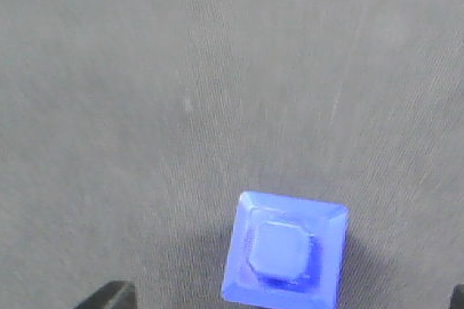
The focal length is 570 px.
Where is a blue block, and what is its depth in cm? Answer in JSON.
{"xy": [287, 244], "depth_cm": 21.1}
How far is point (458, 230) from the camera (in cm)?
29.2
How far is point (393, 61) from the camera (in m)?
0.315
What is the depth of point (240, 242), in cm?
23.0
